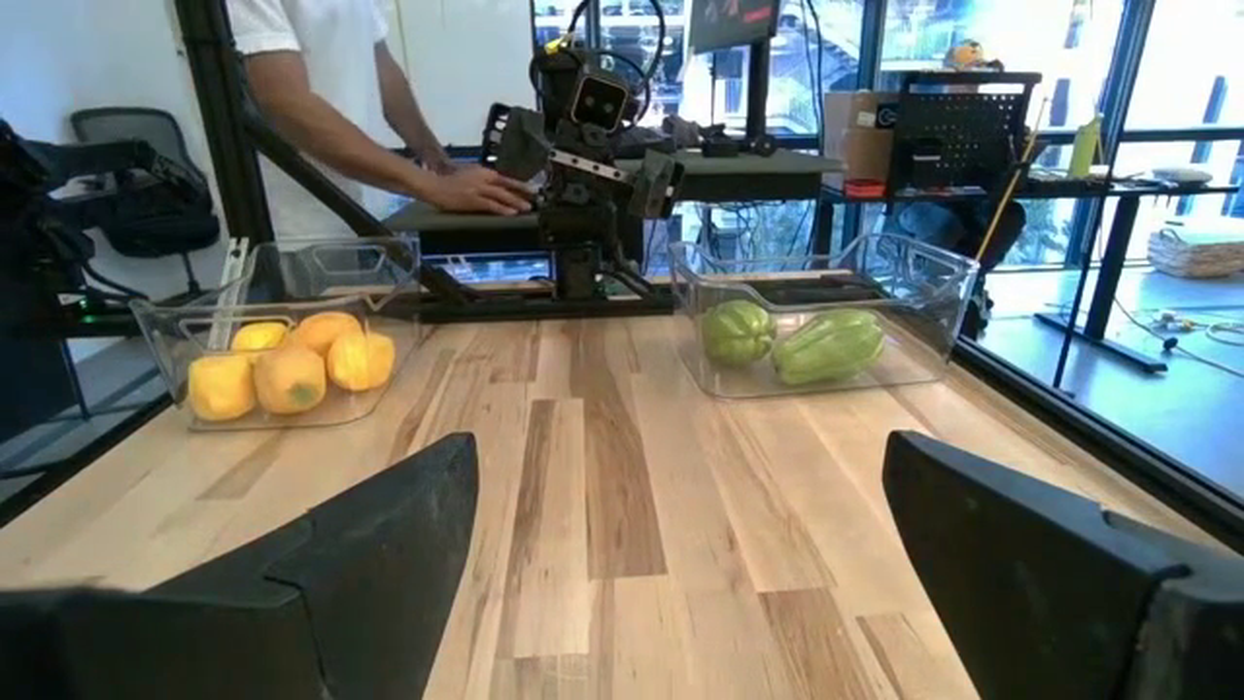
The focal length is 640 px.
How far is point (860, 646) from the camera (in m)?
0.298
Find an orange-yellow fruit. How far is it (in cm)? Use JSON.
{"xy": [292, 382], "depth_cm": 50.4}
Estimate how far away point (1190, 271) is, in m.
3.411
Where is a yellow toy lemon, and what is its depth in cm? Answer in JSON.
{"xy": [364, 350], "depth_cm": 54.7}
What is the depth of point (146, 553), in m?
0.364
